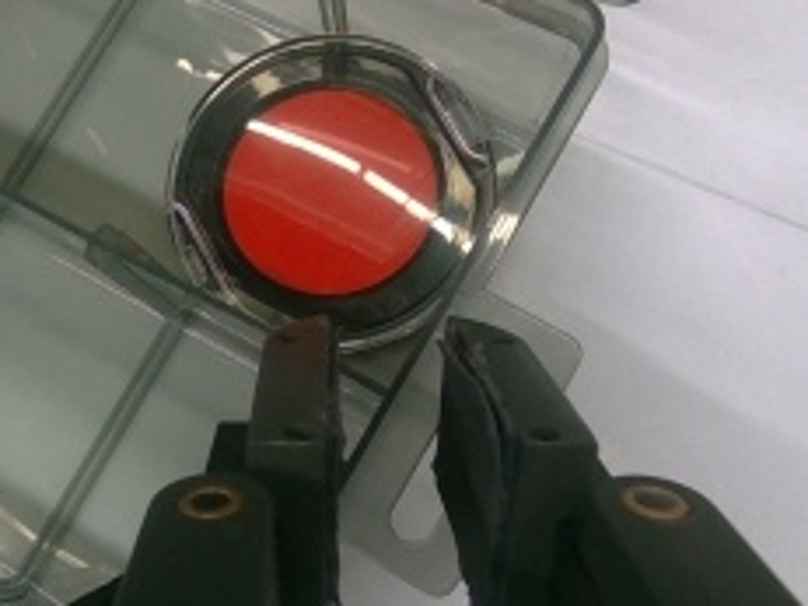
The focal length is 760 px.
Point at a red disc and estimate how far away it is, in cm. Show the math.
Position in the image: (330, 166)
Edges: (225, 192), (435, 192)
Size in pixels = 435 - 225 = 210 px
True size ~ 3.8 cm
Depth = focal length * true size / size in pixels = 760 * 3.8 / 210 = 13.8 cm
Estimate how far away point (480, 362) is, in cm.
9.2
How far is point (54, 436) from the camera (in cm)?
15.0
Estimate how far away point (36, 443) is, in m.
0.150
